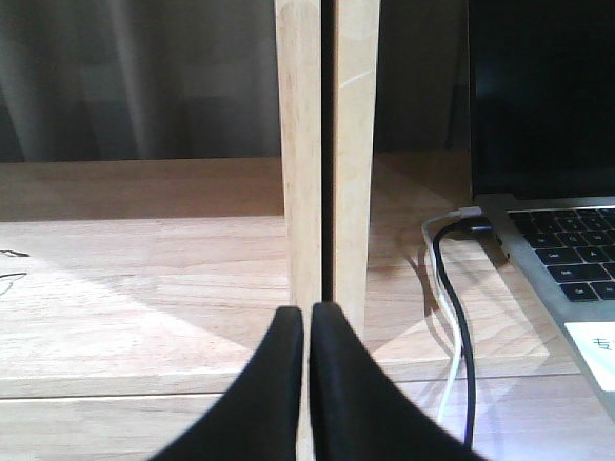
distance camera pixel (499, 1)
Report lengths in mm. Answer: around 425 mm
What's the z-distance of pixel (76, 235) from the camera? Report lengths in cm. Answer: around 43.5 cm
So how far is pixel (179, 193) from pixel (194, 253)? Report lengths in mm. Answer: around 106 mm
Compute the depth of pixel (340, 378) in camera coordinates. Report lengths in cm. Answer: around 8.5 cm
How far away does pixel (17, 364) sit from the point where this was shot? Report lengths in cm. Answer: around 31.5 cm
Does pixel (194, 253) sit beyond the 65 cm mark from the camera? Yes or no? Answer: no
